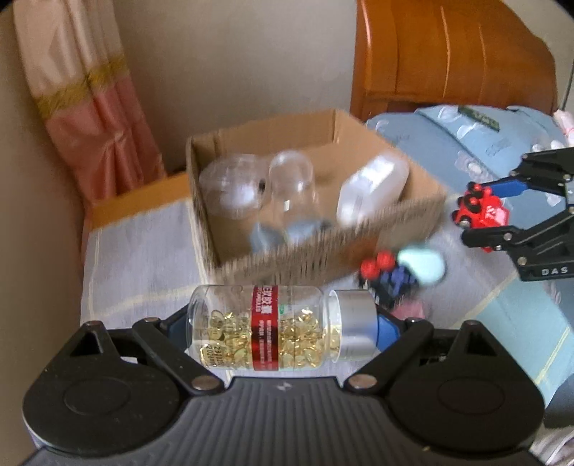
the white bottle @ 373,190 range from camera (inches)	9.7
the point at 149,277 range from camera (inches)	10.6
the open cardboard box @ 409,212 range from camera (inches)	9.2
the point at 97,310 range from camera (inches)	9.5
